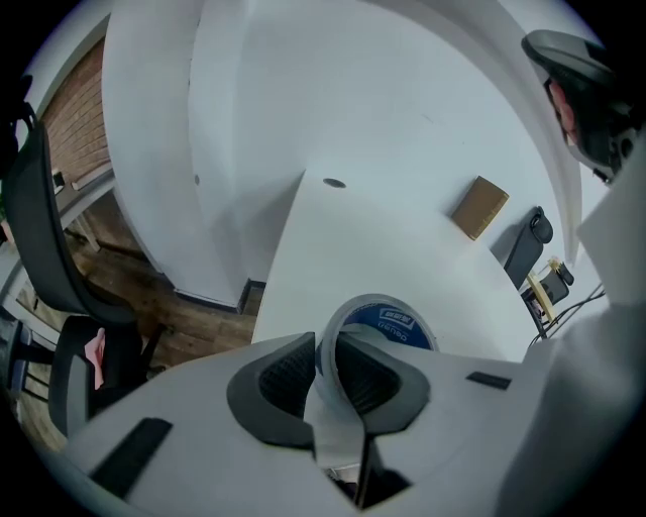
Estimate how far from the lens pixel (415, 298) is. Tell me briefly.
18.7 centimeters.
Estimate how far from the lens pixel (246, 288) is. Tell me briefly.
83.5 centimeters.
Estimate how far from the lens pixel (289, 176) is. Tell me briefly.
47.1 centimeters.
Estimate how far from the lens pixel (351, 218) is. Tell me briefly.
28.8 centimeters.
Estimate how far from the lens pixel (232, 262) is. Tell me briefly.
61.8 centimeters.
